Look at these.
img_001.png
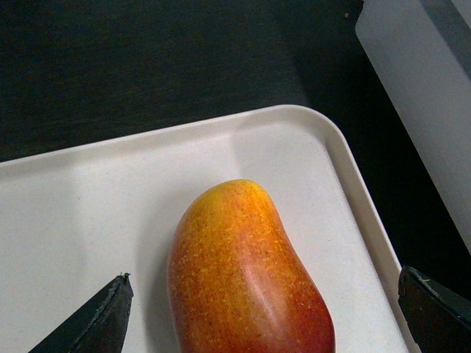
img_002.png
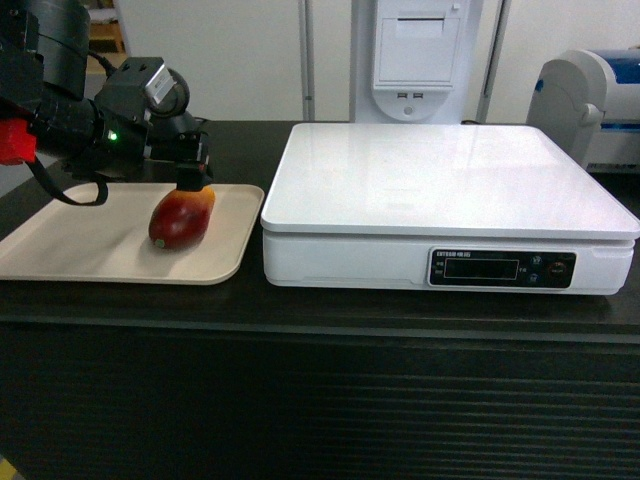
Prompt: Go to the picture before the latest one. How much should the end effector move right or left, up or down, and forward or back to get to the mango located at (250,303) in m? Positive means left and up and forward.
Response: 0.003, -0.021, 0.008

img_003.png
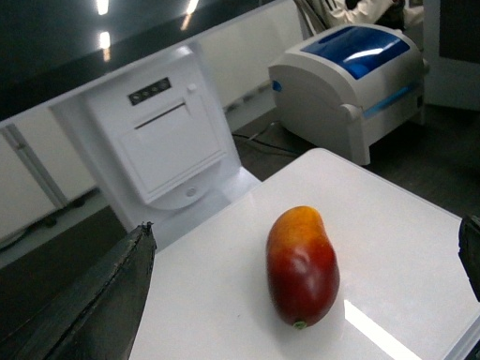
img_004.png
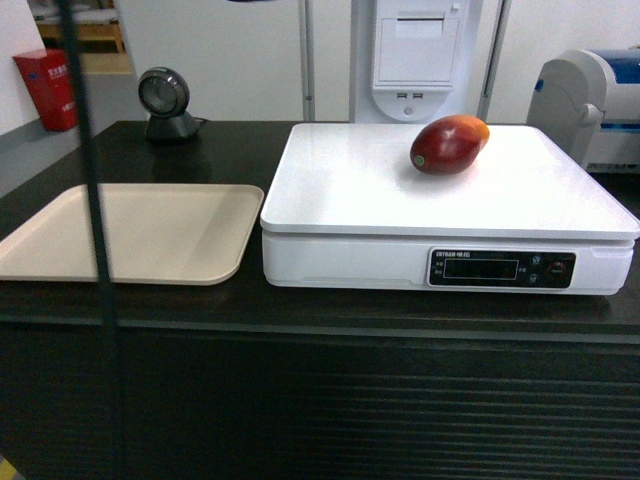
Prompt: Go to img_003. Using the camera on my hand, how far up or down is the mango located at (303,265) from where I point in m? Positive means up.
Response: -0.176

